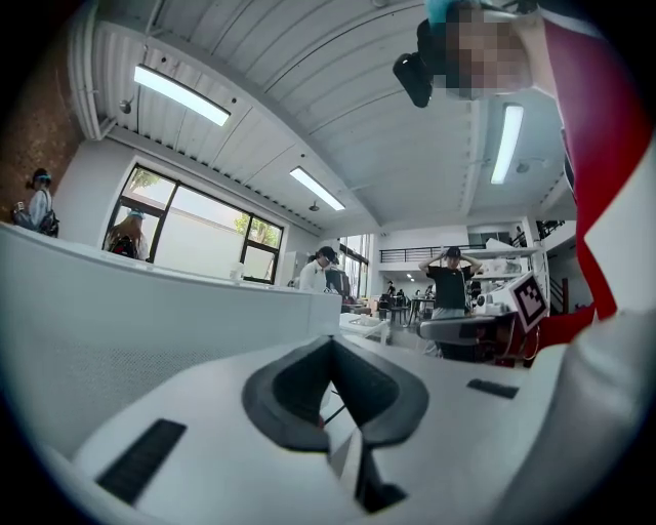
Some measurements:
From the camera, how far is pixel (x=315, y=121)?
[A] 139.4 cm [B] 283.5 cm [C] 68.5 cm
A
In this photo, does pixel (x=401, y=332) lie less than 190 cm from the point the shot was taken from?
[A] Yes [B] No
B
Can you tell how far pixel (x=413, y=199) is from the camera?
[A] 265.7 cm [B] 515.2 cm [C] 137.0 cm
A
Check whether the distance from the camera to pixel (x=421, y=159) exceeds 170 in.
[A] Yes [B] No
B
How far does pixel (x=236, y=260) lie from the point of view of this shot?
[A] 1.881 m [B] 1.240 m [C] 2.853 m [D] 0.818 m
C
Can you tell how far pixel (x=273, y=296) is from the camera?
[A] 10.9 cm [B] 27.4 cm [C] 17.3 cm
C
